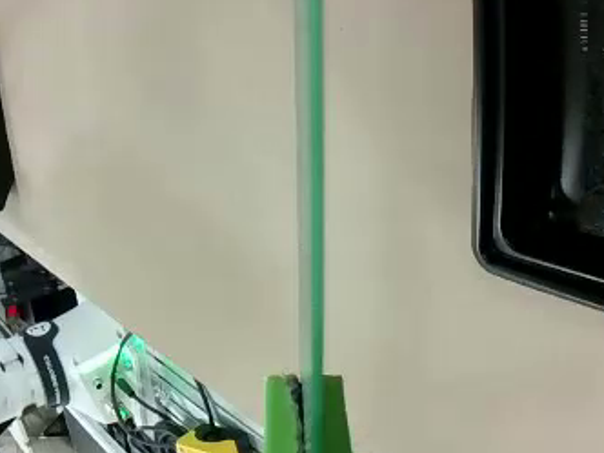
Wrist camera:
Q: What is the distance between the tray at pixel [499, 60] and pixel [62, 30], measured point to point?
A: 403 mm.
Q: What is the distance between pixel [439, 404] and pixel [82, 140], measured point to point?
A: 357 mm.
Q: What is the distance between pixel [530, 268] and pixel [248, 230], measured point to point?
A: 192 mm.
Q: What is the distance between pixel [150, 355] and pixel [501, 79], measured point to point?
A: 819 mm.
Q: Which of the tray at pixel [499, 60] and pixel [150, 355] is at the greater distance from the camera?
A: Pixel [150, 355].
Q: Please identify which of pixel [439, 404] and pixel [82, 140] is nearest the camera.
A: Pixel [439, 404].
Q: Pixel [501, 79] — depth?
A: 182 mm.
